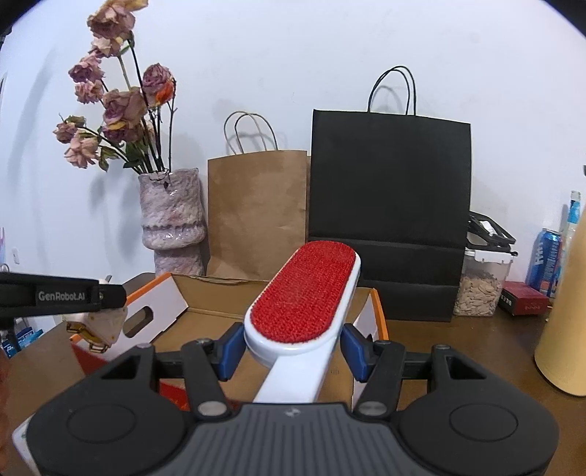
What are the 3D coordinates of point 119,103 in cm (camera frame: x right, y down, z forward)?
(-26.9, -25.0, 29.9)

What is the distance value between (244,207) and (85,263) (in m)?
0.658

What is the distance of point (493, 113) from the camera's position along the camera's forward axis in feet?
1.210

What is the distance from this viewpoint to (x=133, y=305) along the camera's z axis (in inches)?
12.84

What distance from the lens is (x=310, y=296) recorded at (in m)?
0.147

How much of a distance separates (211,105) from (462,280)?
586 mm

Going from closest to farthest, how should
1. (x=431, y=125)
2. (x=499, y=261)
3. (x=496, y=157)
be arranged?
(x=431, y=125) < (x=499, y=261) < (x=496, y=157)

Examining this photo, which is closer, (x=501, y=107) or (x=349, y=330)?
(x=349, y=330)

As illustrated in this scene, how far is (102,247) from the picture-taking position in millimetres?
670

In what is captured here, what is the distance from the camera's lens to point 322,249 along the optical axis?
195mm

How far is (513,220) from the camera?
1.406ft

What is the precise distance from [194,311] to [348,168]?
13.22 inches

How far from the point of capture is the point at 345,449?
1.72 inches

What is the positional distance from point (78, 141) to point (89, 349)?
0.376 metres

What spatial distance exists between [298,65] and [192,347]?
535 mm

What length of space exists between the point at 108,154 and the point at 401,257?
22.12 inches

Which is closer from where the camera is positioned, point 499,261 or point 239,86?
point 499,261

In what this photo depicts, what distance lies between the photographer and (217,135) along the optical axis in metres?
0.502

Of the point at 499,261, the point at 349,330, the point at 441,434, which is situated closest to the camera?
the point at 441,434

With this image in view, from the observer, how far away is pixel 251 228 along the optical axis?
47.5 centimetres

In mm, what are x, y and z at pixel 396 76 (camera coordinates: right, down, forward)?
(191, -355, 395)

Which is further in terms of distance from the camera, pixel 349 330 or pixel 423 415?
pixel 349 330

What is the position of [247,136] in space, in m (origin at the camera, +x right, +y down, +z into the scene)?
(-0.093, -0.256, 0.492)
